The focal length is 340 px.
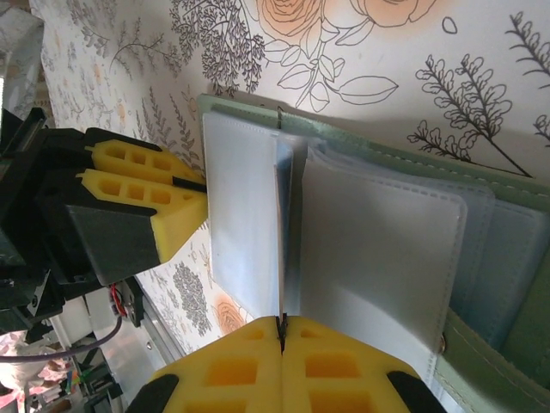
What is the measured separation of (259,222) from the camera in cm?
14.3

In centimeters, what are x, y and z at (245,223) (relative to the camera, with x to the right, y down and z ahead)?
(-1.4, 0.8, 15.1)

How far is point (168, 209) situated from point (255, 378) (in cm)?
11.3

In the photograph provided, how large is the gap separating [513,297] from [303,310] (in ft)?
0.24

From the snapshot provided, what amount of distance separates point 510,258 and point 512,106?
0.04 meters

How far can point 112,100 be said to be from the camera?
28.7 centimetres

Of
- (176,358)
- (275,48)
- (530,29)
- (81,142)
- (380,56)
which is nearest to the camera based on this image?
(530,29)

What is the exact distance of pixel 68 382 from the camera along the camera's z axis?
3194 millimetres

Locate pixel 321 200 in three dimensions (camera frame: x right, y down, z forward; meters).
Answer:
(0.015, -0.002, 0.112)

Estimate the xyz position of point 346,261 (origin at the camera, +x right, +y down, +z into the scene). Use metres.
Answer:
(0.023, 0.018, 0.109)

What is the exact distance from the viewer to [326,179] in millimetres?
108

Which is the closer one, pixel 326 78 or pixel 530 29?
pixel 530 29

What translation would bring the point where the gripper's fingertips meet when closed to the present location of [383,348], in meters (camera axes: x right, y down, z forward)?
(0.032, 0.009, 0.012)

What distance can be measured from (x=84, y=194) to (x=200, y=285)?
0.389 feet

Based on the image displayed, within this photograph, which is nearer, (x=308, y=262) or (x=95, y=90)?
(x=308, y=262)

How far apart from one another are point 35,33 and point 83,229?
0.08m

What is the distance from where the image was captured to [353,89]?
0.10m

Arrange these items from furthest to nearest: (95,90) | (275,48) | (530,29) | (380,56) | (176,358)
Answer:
(176,358), (95,90), (275,48), (380,56), (530,29)

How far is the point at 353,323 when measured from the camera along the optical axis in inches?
4.45

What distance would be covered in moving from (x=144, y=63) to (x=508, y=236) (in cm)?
22.0

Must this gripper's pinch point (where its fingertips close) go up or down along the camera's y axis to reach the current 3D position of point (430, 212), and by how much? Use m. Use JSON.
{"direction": "up", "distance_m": 0.034}

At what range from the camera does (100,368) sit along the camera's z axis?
3.31 meters

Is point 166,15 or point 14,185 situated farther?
point 166,15

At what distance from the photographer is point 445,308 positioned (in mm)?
86

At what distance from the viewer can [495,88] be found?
0.08 metres

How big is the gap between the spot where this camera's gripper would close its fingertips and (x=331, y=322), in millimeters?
35

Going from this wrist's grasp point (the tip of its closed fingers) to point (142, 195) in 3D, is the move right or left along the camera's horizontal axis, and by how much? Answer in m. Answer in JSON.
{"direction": "left", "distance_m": 0.067}
